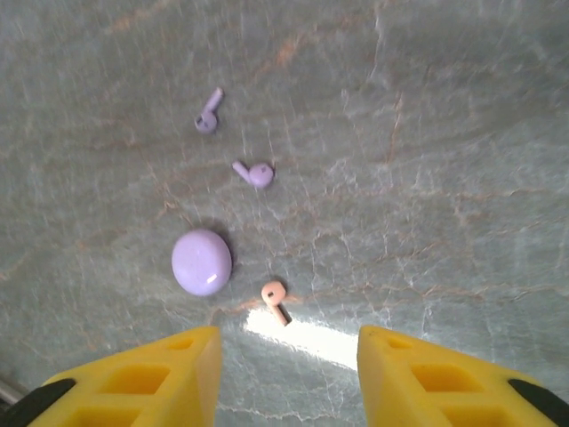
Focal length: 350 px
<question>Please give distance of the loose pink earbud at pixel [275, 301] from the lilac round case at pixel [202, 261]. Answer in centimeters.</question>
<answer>6.0 cm.</answer>
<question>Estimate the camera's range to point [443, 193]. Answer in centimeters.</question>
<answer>19.6 cm.</answer>
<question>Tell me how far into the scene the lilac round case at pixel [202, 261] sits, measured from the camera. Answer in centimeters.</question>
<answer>25.0 cm.</answer>
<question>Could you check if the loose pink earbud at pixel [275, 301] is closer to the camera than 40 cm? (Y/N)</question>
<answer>Y.</answer>
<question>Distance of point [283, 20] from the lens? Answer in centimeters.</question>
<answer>23.2 cm.</answer>
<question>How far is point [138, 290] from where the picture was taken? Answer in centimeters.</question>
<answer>30.9 cm.</answer>
